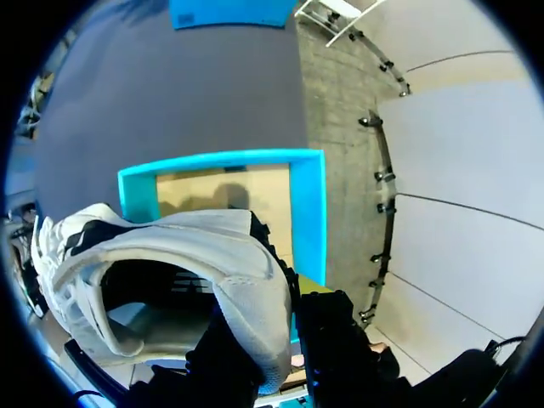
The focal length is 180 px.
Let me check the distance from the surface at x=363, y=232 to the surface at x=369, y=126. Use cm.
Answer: About 95.8 centimeters, straight-line.
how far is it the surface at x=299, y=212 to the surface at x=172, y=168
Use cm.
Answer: Straight line: 24.2 centimeters.
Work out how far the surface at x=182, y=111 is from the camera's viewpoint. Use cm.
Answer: Somewhere near 28.9 centimeters.
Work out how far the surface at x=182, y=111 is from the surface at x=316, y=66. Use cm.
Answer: Just about 133.9 centimeters.
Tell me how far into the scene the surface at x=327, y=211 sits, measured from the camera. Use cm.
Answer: That's 133.1 centimeters.
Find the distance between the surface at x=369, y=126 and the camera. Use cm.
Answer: 132.9 centimeters, roughly.
